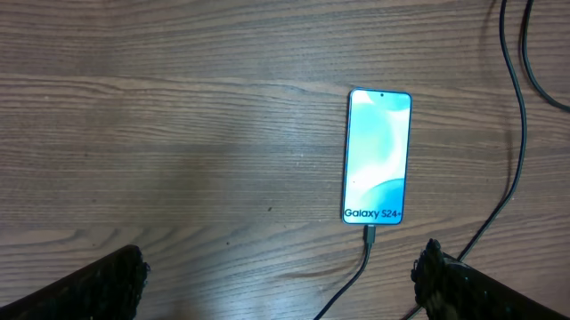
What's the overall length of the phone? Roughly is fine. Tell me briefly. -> close to 156 mm
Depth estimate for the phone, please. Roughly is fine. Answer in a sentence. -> That's 334 mm.
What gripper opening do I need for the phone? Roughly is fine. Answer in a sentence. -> I'd put it at 74 mm.
